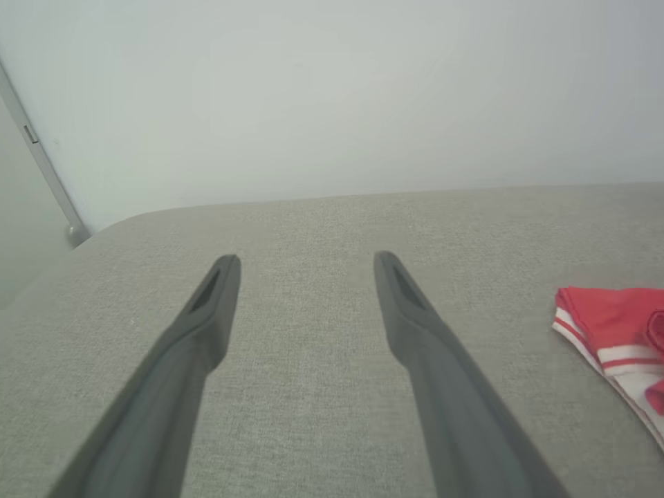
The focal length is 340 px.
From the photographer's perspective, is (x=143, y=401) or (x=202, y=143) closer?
(x=143, y=401)

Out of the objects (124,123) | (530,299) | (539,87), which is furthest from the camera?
(124,123)

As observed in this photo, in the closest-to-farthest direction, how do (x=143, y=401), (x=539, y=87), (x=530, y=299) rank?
(x=143, y=401) → (x=530, y=299) → (x=539, y=87)

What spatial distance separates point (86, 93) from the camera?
0.647 m

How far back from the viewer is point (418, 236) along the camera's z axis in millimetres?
366

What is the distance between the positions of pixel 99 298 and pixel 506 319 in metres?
0.372

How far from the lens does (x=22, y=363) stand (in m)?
0.273

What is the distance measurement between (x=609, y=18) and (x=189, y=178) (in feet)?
2.630

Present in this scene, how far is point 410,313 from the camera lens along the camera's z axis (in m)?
0.082

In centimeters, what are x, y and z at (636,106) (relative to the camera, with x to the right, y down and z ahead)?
(52.1, -24.3, 55.9)

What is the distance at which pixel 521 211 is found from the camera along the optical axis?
393 mm

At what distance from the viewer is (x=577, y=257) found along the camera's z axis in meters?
0.308

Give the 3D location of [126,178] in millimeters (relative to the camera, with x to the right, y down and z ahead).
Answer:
(-465, -160, 749)

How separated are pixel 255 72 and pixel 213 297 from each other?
0.615m

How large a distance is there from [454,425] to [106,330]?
0.319 meters

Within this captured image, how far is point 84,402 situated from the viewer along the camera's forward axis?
0.233 m

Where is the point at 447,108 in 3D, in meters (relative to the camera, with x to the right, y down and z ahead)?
(0.204, -0.248, 0.594)

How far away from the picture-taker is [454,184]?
0.664 metres

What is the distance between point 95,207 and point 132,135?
242 millimetres

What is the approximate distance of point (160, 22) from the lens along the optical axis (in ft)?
1.848

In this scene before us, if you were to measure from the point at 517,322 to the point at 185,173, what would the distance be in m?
0.688

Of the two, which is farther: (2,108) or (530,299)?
(2,108)

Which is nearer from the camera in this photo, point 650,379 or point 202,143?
point 650,379
